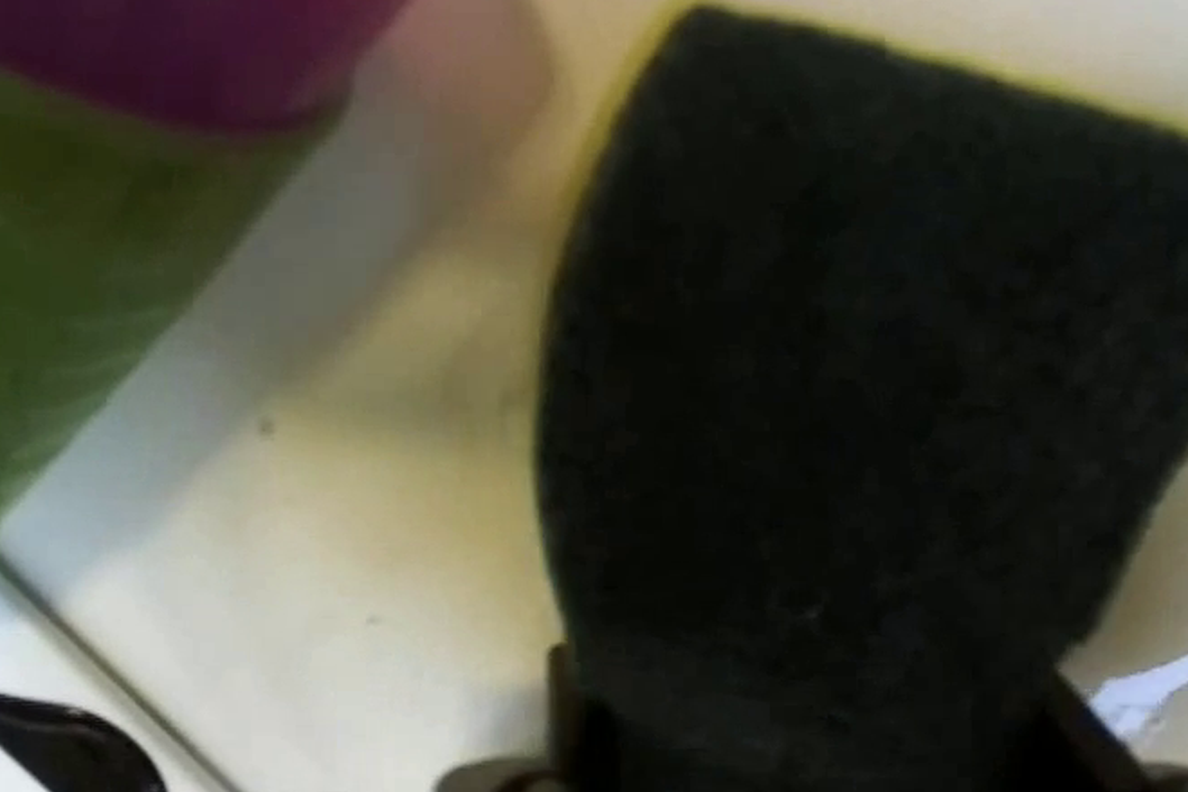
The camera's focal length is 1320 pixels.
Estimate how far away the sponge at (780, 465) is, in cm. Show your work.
Real span: about 6.6 cm
Edges: (545, 363), (1102, 605)
Span in the image = sqrt((1102 - 545)^2 + (605 - 363)^2) = 607 px
Distance = focal length * real span / span in the image = 1320 * 6.6 / 607 = 14.4 cm
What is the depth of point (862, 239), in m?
0.135
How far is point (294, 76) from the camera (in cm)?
10.6
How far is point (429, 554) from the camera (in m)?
0.171
